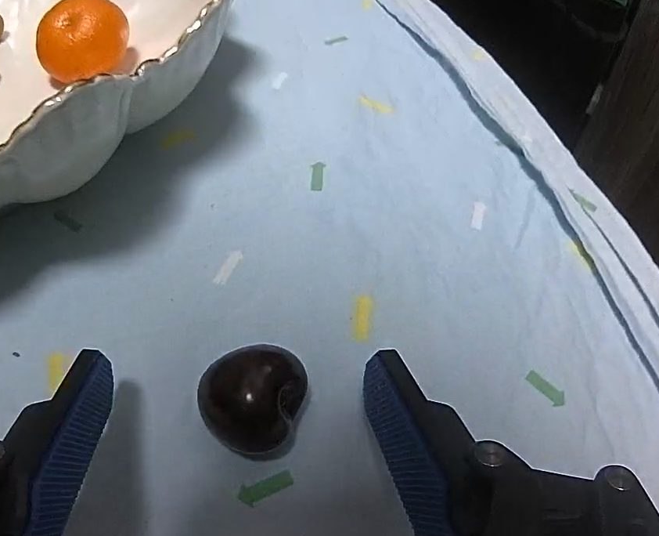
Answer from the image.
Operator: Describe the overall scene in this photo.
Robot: A light blue cloth with scattered green, yellow and white marks covers a surface, and a shiny, dark, rounded object like a cherry rests on it. At the upper left is a white bowl with a scalloped gold rim and an orange citrus fruit inside. Two black and blue gripper fingers reach in from the bottom corners, and the area beyond the cloth at the upper right is dark.
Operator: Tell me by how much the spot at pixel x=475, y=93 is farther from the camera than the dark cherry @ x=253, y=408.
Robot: Around 4.5 inches.
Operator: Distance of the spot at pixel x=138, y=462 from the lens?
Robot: Around 4.6 inches.
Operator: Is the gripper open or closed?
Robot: It is open.
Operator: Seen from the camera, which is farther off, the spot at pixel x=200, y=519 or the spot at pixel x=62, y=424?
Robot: The spot at pixel x=200, y=519.
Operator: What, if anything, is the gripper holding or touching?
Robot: The gripper doesn't appear to be holding anything.
